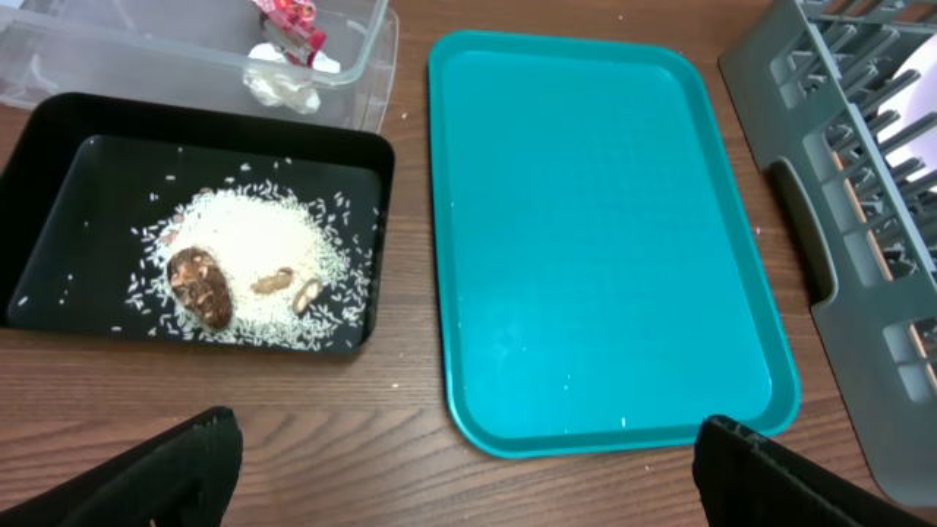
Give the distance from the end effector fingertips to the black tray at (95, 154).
Approximately 43.8 centimeters.

